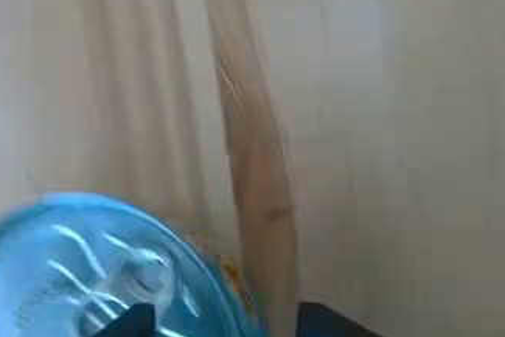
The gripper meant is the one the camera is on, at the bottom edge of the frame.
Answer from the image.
Operator: By how much should the gripper move forward to bring its tips level with the blue-sided tin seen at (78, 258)?
Robot: 0.030 m.
Operator: Tell me the horizontal and vertical moves to align the end effector with the blue-sided tin.
Robot: 0.039 m to the left; 0.004 m up.
